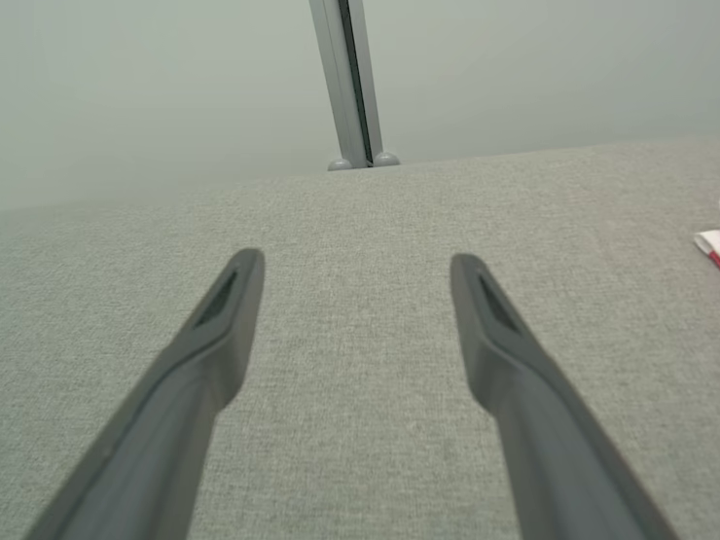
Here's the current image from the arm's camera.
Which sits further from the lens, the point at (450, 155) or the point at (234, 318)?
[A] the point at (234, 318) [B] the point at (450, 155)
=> B
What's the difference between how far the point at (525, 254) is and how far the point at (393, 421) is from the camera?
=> 3 inches
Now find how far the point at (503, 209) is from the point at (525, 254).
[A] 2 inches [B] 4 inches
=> A
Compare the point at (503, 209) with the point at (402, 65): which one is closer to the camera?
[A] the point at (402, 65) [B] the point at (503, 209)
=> B
